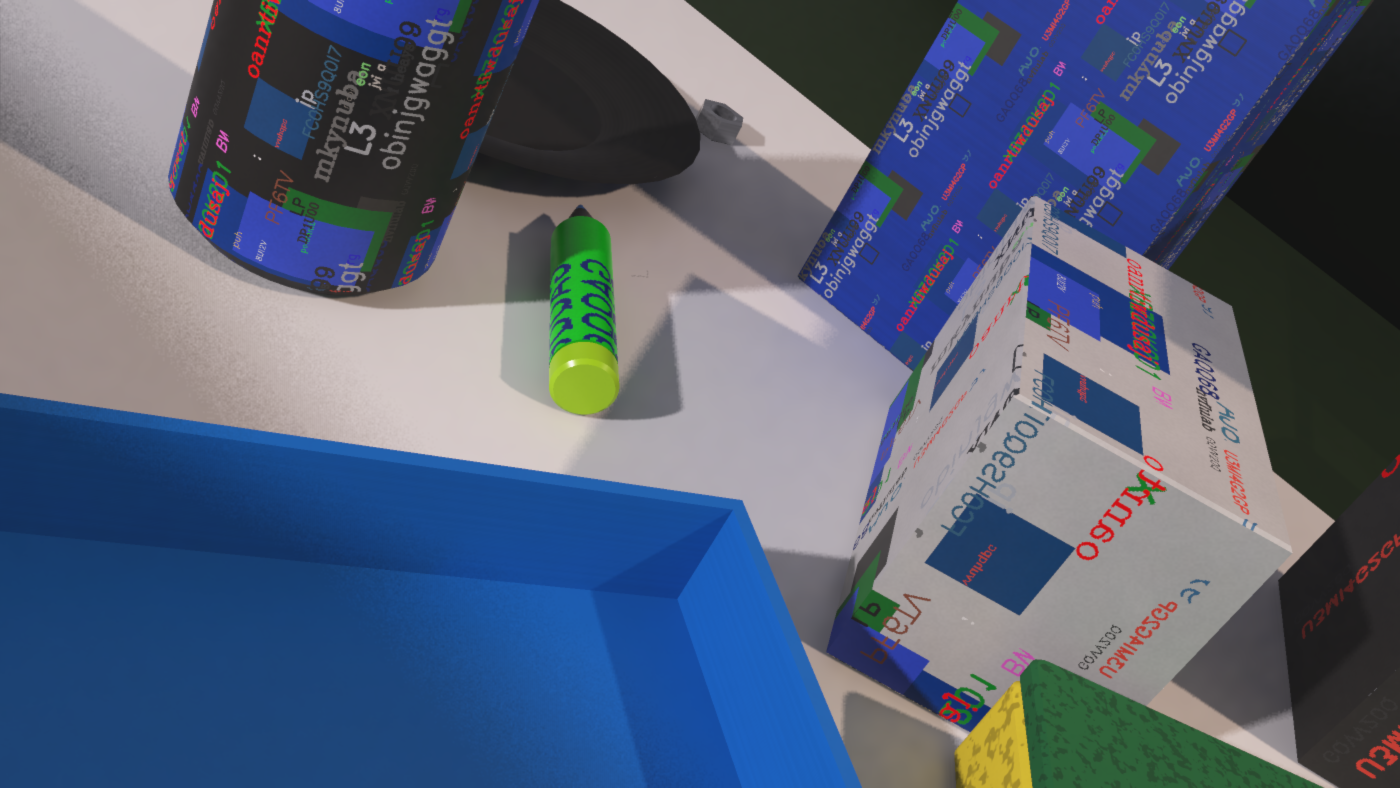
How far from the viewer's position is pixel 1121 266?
13.39 inches

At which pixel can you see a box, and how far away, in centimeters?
(1061, 482), 26.1 centimeters

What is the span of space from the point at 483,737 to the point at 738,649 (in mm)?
53

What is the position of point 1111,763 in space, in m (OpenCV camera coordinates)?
(0.079, 0.071, 0.255)

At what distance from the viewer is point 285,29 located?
273 mm

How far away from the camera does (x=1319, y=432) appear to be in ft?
8.868

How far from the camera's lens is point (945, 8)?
13.516 ft

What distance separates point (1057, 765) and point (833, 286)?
0.210m

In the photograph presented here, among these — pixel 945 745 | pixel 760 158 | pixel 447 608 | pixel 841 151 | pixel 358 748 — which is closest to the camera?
pixel 358 748

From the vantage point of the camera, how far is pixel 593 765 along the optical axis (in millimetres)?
238

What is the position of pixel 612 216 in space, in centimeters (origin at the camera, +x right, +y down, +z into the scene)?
(-2.7, -5.5, 41.2)

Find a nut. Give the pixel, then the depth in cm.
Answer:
(719, 122), 48.9 cm

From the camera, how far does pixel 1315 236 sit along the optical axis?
12.103ft

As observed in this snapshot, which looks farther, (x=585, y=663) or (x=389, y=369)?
(x=389, y=369)

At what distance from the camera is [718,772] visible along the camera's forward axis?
25.0cm

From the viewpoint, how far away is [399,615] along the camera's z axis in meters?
0.246

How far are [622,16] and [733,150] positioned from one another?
99 millimetres

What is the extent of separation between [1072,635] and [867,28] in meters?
3.451

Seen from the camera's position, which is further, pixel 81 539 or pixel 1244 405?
pixel 1244 405
